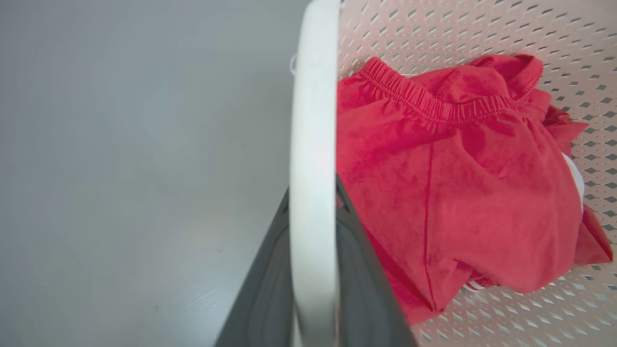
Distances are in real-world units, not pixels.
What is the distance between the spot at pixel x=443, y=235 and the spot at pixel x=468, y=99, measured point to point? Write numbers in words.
ninety-four millimetres
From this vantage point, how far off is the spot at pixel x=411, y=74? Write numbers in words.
one hundred seventy-nine millimetres
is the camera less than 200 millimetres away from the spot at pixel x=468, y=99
yes
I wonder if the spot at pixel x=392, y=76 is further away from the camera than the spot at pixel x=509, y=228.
yes
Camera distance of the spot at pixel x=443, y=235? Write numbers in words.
one hundred sixteen millimetres
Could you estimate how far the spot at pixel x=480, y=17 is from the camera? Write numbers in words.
one hundred thirty-five millimetres
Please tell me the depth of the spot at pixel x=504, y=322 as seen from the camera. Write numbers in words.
one hundred fifty-four millimetres
